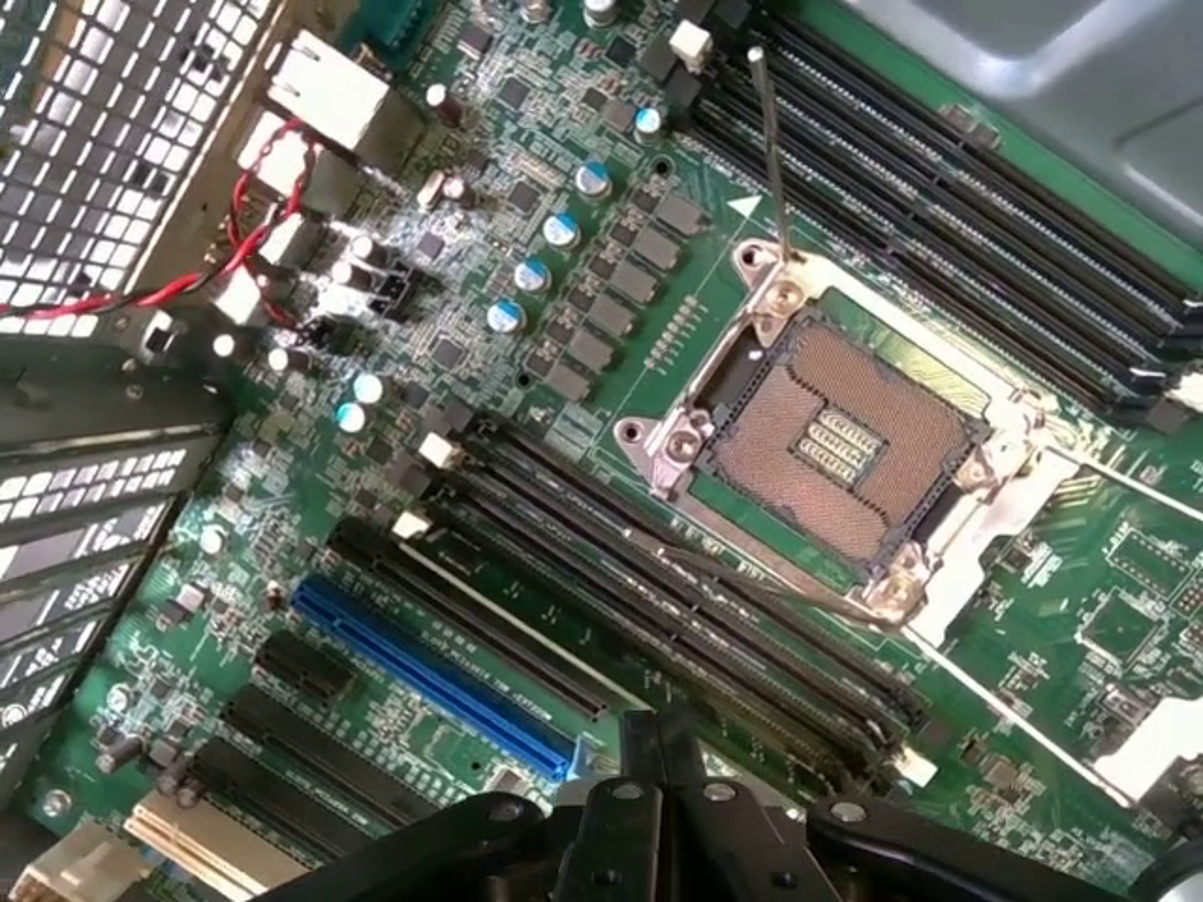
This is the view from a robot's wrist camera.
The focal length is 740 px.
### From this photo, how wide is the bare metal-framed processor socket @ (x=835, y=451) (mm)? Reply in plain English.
The width across the bare metal-framed processor socket @ (x=835, y=451) works out to 86 mm.

